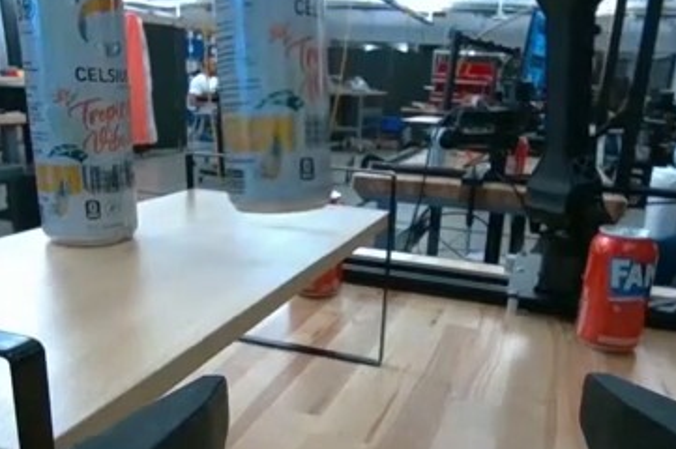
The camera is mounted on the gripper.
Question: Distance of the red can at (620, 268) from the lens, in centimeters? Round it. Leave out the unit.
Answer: 61

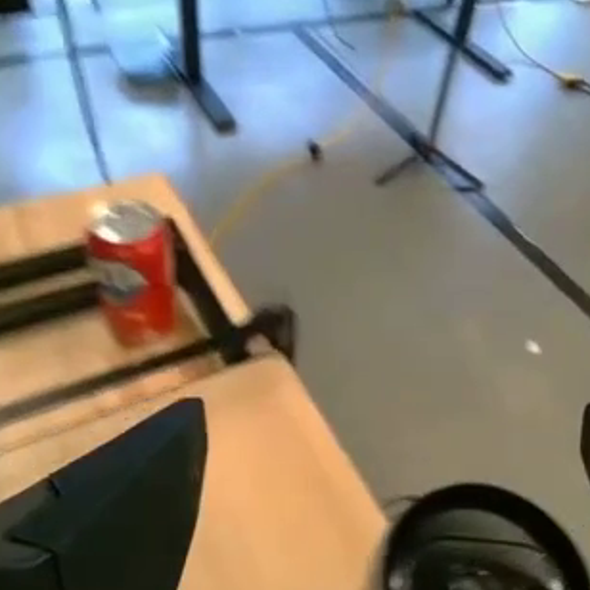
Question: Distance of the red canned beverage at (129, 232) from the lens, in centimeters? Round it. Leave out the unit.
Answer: 48

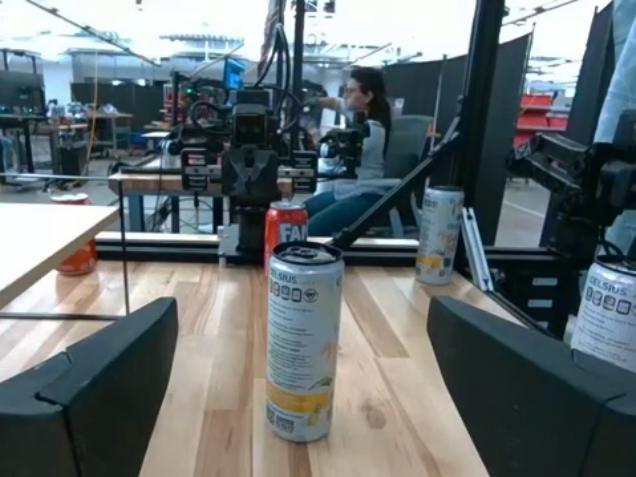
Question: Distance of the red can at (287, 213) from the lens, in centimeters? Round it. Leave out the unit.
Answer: 66

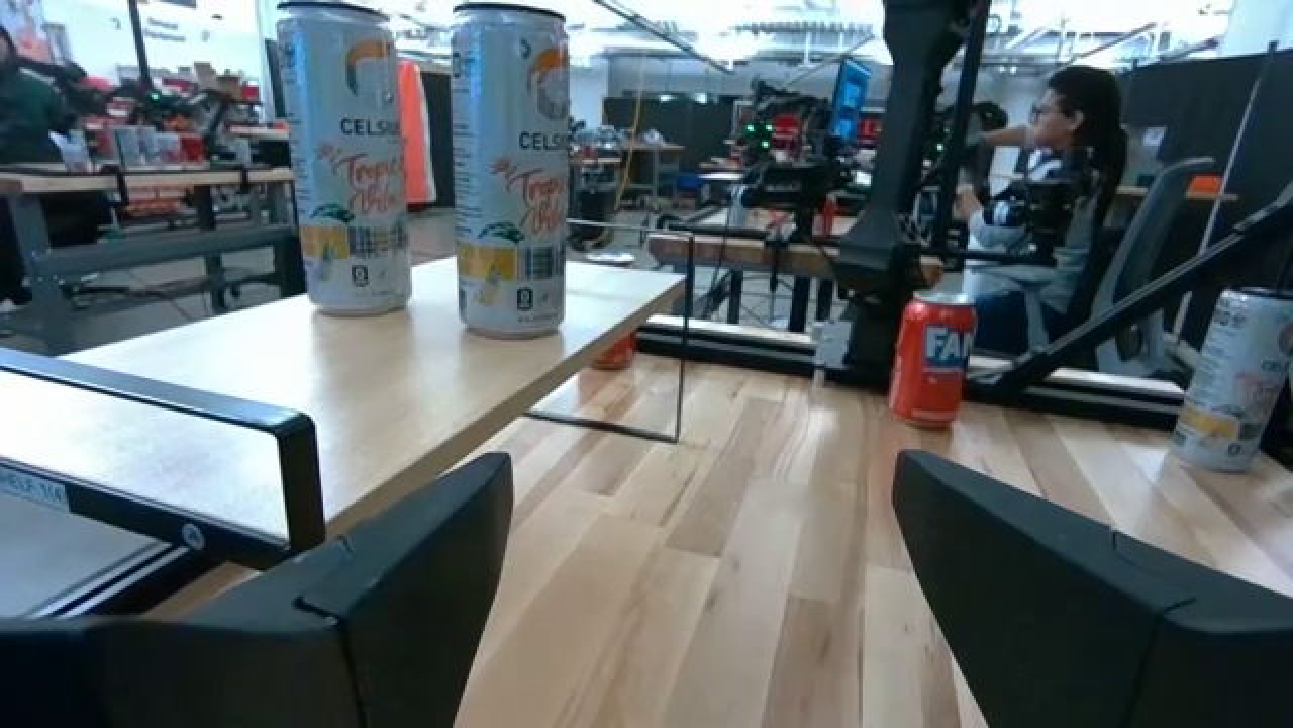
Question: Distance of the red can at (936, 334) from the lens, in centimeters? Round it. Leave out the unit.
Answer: 61

